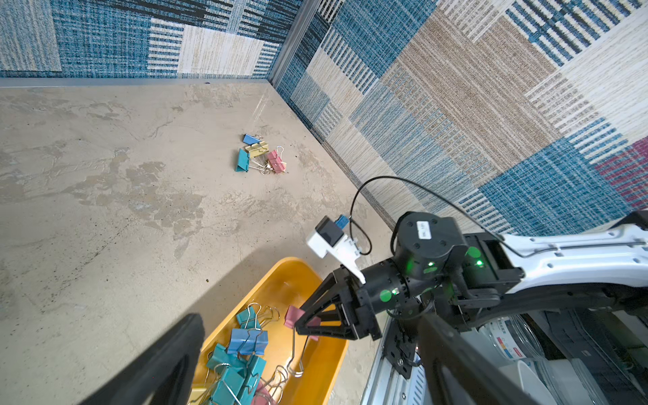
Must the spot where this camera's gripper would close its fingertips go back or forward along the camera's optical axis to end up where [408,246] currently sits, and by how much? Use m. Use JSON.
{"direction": "forward", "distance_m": 0.161}

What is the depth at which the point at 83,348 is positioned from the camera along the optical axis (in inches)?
9.51

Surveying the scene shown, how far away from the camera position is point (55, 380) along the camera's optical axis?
221 mm

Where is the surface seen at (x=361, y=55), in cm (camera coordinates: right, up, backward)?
(13.8, 37.5, -64.4)

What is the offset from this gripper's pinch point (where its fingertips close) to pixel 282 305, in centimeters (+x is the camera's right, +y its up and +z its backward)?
(-5.4, -12.6, -29.4)

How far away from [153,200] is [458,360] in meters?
0.419

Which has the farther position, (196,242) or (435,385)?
(196,242)

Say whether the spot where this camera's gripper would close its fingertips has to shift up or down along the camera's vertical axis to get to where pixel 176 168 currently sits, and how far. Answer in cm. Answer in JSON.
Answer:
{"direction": "up", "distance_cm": 9.7}

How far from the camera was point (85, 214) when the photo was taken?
0.301 m

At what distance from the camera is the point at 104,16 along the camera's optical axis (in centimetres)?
37.7

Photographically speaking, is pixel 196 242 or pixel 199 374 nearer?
pixel 199 374

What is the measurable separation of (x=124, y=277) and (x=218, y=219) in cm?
14.9

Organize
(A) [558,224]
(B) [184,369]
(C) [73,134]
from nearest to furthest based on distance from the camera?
(B) [184,369] < (C) [73,134] < (A) [558,224]

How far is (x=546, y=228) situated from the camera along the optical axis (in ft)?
1.794

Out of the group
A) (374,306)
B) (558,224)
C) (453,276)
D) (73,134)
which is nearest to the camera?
(453,276)

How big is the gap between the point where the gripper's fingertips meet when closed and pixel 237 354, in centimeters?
26.6

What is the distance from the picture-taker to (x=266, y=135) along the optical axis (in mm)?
615

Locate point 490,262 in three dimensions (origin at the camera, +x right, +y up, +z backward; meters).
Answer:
(0.228, -0.080, -0.291)

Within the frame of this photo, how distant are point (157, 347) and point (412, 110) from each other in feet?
2.262

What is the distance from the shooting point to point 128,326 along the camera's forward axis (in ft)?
0.885

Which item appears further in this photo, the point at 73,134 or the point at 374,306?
the point at 73,134

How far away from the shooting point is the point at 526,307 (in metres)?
0.403

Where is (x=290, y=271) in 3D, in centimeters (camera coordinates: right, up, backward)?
(-4.1, -12.3, -39.4)

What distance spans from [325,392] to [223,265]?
225 millimetres

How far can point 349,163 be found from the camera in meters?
0.781

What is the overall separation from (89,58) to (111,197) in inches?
10.41

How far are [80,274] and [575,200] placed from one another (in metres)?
0.896
